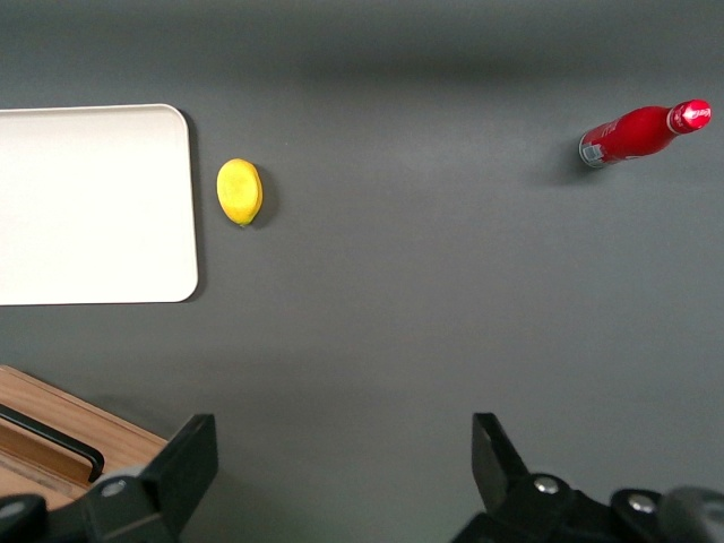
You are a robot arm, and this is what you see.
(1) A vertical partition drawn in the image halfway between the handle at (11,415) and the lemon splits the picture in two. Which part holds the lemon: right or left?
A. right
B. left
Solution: A. right
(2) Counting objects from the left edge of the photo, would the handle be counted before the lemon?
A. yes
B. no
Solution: A. yes
